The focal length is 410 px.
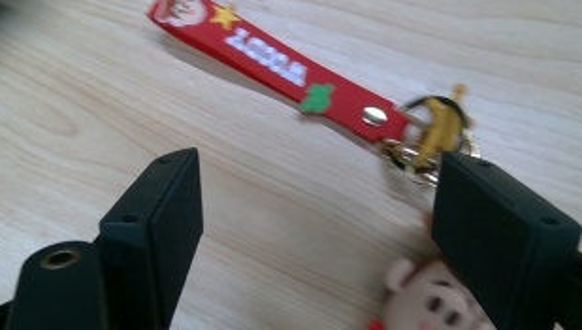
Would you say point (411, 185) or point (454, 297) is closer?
point (454, 297)

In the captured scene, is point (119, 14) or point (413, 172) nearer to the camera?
point (413, 172)

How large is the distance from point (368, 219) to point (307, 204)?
0.075ft

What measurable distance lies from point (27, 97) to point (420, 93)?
158mm

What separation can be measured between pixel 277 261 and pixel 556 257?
0.095 m

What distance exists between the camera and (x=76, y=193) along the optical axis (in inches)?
6.11

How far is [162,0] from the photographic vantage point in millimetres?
154

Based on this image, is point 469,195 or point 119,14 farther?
point 119,14

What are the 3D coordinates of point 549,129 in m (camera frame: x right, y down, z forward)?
(0.099, -0.014, 0.158)

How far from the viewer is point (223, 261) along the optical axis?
149 mm

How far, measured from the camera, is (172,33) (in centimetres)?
15.9

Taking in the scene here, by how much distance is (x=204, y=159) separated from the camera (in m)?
0.157

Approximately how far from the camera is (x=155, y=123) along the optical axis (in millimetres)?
160

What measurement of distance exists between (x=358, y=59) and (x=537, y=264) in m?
0.111

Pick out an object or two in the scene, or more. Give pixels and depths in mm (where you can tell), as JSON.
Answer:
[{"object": "strap", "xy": [272, 66], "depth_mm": 155}, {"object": "metal ring", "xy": [432, 131]}]

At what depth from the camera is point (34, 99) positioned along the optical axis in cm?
16.3

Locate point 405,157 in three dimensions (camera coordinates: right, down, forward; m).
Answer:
(0.041, -0.003, 0.148)

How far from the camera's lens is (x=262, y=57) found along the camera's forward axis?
0.508 feet
